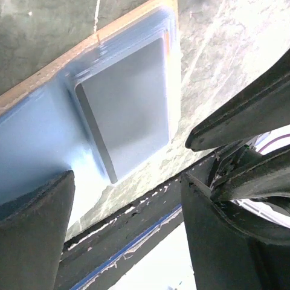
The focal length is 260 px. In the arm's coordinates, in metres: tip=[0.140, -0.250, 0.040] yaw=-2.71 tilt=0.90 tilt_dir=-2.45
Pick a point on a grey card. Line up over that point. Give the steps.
Grey card: at (123, 115)
Going straight down, the gripper lands at: (105, 163)
Gap right in the picture ≈ 0.014 m
Gap up in the picture ≈ 0.029 m
Picture right, in the arm's axes = (cos(yaw), sin(yaw)) = (cos(-2.71), sin(-2.71)) = (-0.908, -0.418)
Picture up, in the arm's axes = (-sin(yaw), cos(yaw)) = (0.418, -0.908)
Move = gap right × picture right + gap up × picture up = 0.014 × (-0.908, -0.418) + 0.029 × (0.418, -0.908) = (-0.001, -0.032) m
New position = tip + move = (0.140, -0.250) + (-0.001, -0.032) = (0.139, -0.282) m
Distance to move = √((-0.001)² + (-0.032)²) = 0.032 m
Already lined up (within 0.02 m)? 0.032 ≥ 0.02, so no
